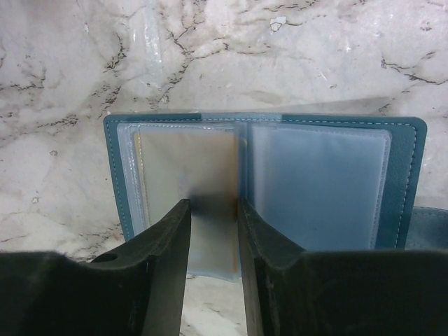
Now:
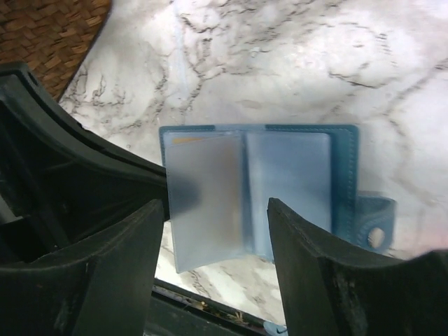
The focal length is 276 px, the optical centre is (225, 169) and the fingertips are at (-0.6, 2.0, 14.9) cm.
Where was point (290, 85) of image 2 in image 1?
[326, 73]
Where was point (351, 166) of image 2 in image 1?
[409, 172]
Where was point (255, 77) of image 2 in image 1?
[274, 60]
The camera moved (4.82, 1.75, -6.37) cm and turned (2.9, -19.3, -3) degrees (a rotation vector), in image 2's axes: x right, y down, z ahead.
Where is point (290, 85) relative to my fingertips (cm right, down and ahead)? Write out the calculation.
Match in image 1: (326, 73)
Lens distortion: small
Corrected for the turn = (326, 73) rotated by (-2.9, 19.3, 3) degrees = (454, 79)
Parallax in x = 454 - 290 = 164 px
Pixels from centre = 454 - 225 = 229 px
Depth = (focal length * move right - pixels from centre * move ahead) / parallax = (276 * 4.82 - 229 * (-6.37)) / 164 = (1330.32 - (-1458.73)) / 164 = 2789.05 / 164 = 17.0 cm
Right of the camera = (x - centre x) * depth / focal length = (290 - 225) * 17.0 / 276 = 4.0 cm
Down from the camera = (y - centre y) * depth / focal length = (85 - 169) * 17.0 / 276 = -5.2 cm
Offset = (right, down, depth) - fingertips = (4.0, -5.2, 17.0) - (-0.6, 2.0, 14.9) = (4.6, -7.2, 2.1) cm
Between the fingers? no
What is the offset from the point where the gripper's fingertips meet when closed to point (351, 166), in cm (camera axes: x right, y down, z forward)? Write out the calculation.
Match in image 1: (409, 172)
Lens distortion: small
Corrected for the turn = (409, 172) rotated by (-2.9, 19.3, 3) degrees = (591, 206)
Parallax in x = 591 - 351 = 240 px
Pixels from centre = 591 - 225 = 366 px
Depth = (focal length * move right - pixels from centre * move ahead) / parallax = (276 * 4.82 - 366 * (-6.37)) / 240 = (1330.32 - (-2331.42)) / 240 = 3661.74 / 240 = 15.3 cm
Right of the camera = (x - centre x) * depth / focal length = (351 - 225) * 15.3 / 276 = 7.0 cm
Down from the camera = (y - centre y) * depth / focal length = (166 - 169) * 15.3 / 276 = -0.2 cm
Offset = (right, down, depth) - fingertips = (7.0, -0.2, 15.3) - (-0.6, 2.0, 14.9) = (7.6, -2.2, 0.4) cm
Between the fingers? no
